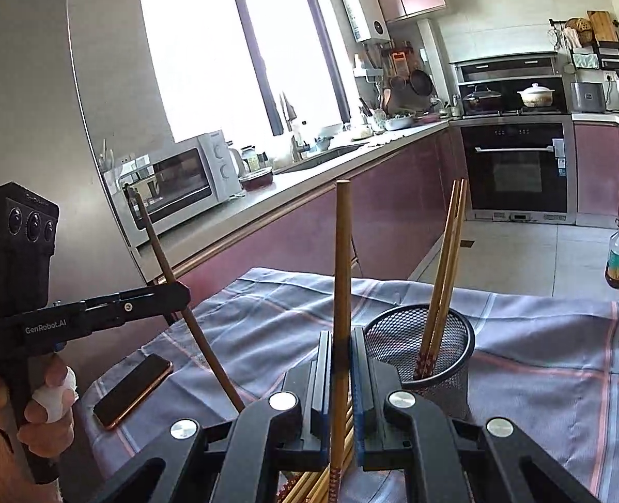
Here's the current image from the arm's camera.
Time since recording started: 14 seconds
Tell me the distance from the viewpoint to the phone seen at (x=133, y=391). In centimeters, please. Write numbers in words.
thirty-eight centimetres
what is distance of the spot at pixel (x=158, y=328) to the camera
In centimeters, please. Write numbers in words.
sixty-three centimetres
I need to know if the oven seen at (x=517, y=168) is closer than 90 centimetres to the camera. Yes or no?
no
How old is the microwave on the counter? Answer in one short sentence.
I can't tell the microwave's age from the photo.
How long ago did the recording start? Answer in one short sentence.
The recording started 14 seconds ago.
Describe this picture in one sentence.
In a kitchen, a gripper holds a wooden chopstick over a table with a checked cloth, while a second hand-held gripper on the left holds another stick.
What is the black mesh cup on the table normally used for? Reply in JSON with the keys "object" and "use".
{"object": "black mesh cup", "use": "holding upright items such as pens or utensils"}
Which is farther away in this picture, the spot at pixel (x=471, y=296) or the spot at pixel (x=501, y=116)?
the spot at pixel (x=501, y=116)
